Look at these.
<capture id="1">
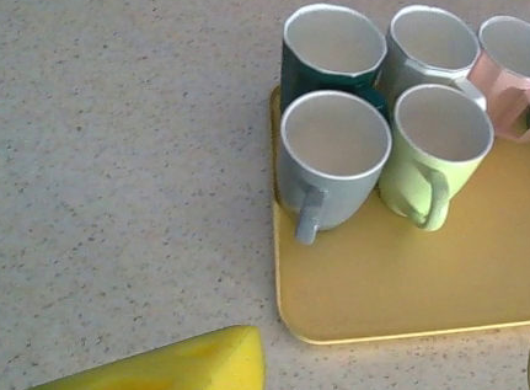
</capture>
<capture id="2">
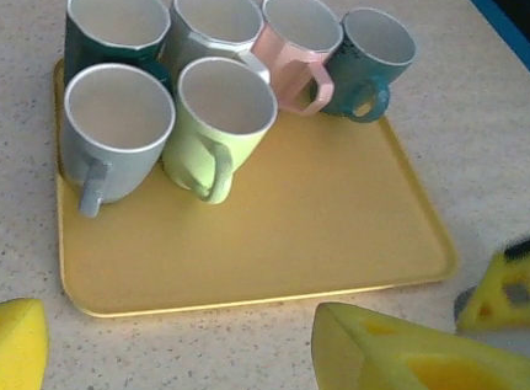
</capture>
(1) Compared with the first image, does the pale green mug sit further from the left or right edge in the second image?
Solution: Right.
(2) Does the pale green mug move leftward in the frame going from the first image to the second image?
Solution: Yes.
